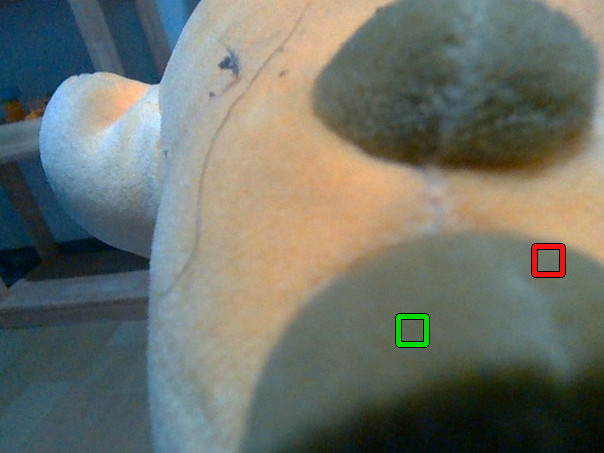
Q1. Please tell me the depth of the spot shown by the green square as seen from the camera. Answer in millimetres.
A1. 60 millimetres

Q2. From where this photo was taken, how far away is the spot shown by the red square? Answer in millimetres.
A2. 63 millimetres

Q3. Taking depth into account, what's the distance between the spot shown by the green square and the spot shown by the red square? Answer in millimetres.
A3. 22 millimetres

